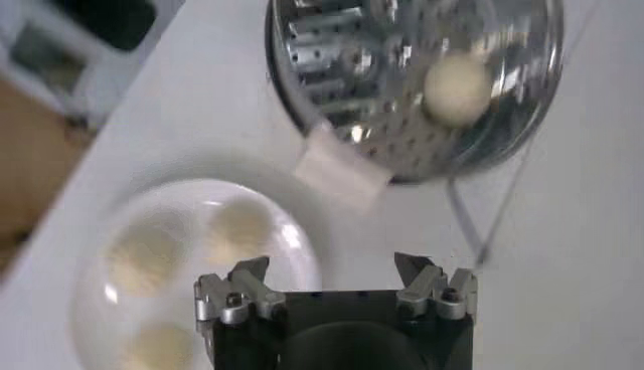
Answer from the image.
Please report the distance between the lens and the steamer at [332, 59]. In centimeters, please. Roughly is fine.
35

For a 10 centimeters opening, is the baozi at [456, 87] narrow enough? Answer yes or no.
Yes

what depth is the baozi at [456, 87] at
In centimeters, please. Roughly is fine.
34

